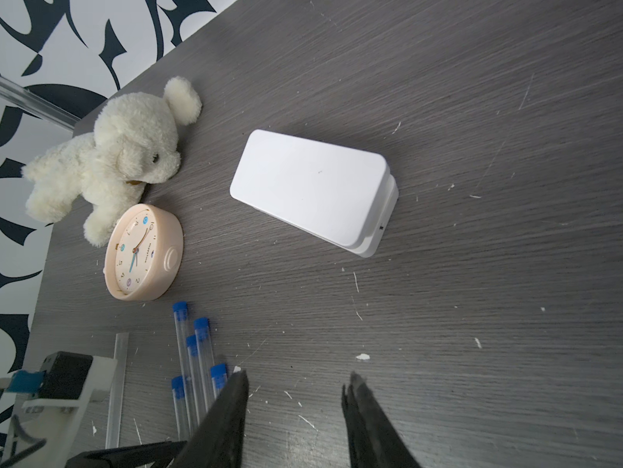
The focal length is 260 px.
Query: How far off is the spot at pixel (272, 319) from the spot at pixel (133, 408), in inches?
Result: 9.4 inches
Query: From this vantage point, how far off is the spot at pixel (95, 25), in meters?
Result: 0.497 meters
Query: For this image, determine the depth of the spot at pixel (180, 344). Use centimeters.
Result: 30.4 centimeters
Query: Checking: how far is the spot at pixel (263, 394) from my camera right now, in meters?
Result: 0.254 meters
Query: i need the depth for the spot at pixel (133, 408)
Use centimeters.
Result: 32.9 centimeters
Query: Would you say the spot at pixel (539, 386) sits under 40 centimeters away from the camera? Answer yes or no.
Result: yes
